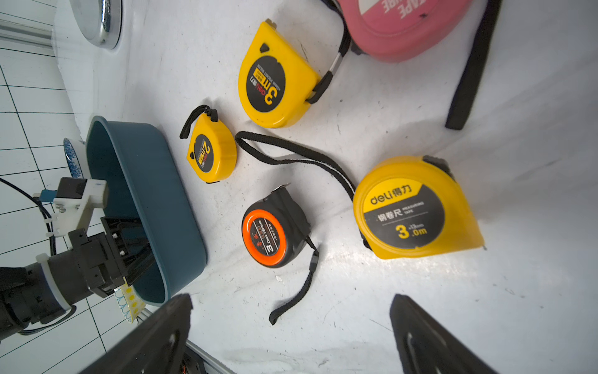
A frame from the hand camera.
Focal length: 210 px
**Question:** camera to the box located at x=151, y=181 distance pls
(A) 4.9 inches (B) 10.2 inches
**Answer:** B

**Question:** Between the point at x=520, y=26 and the point at x=163, y=64, how much farther out is the latter?
(A) 1.9 inches (B) 6.7 inches (C) 3.6 inches
**Answer:** B

**Question:** How much distance separates the camera from the point at x=232, y=326?
(A) 12.3 inches (B) 8.1 inches
**Answer:** A

**Question:** Please compute the straight-line distance between the point at x=520, y=26 and the box located at x=151, y=181.
(A) 12.9 inches (B) 26.5 inches
**Answer:** A

**Question:** Range to the point at x=221, y=244?
(A) 6.2 inches (B) 10.9 inches
**Answer:** B

**Question:** How far is the point at x=241, y=330 from where the picture was taken?
(A) 2.7 inches (B) 5.7 inches (C) 11.7 inches (D) 1.3 inches
**Answer:** C

**Question:** Next: the point at x=467, y=342 or the point at x=138, y=245, which is closer to the camera?
(A) the point at x=467, y=342 (B) the point at x=138, y=245
**Answer:** A

